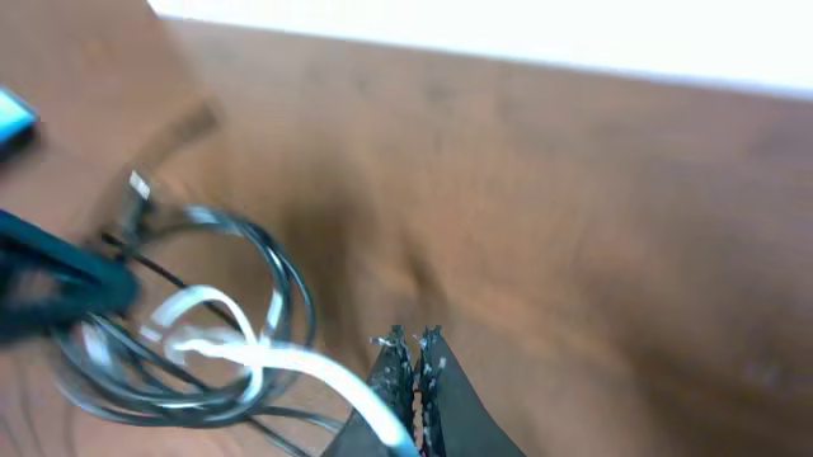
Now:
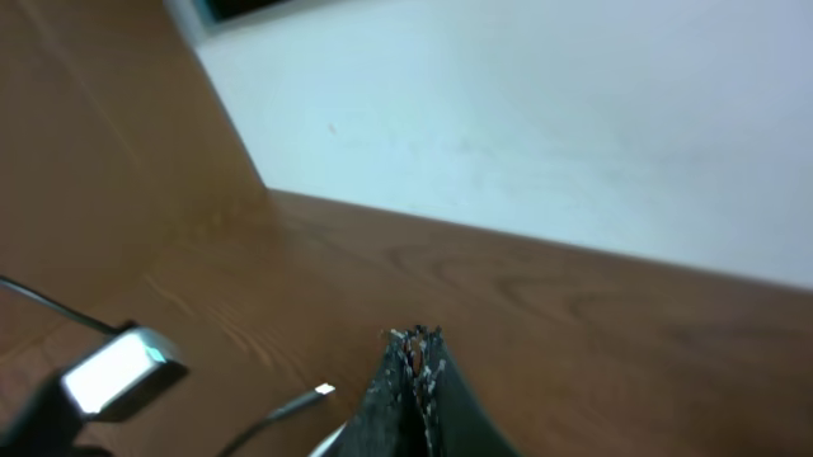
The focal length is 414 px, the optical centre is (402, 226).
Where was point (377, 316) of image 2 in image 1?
[303, 143]
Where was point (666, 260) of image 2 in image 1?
[601, 71]
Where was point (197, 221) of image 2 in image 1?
[75, 55]
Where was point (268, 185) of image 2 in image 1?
[161, 11]
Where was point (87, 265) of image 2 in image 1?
out of view
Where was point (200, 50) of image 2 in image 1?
out of view
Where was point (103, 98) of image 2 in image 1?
out of view
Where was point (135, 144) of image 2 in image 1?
out of view
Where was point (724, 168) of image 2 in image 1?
out of view
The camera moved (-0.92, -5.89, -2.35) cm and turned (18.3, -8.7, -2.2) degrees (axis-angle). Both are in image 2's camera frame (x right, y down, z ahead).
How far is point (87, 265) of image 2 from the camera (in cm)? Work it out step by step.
Same point in image 1: out of view, so can't triangulate
Depth by eye ≈ 76.1 cm
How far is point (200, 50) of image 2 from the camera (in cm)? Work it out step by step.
Same point in image 1: out of view, so can't triangulate
Depth by eye ≈ 87.0 cm
